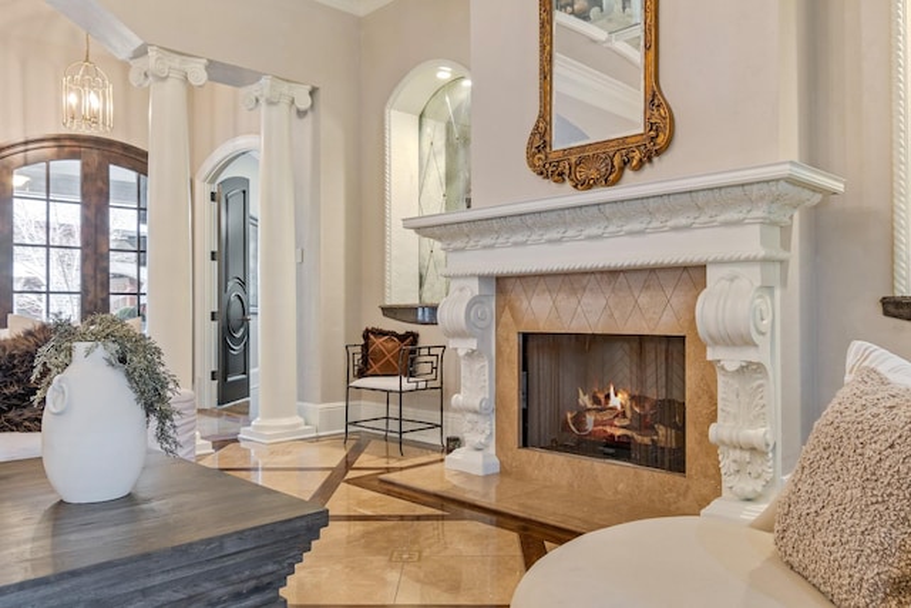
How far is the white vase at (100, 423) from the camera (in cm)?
143.2
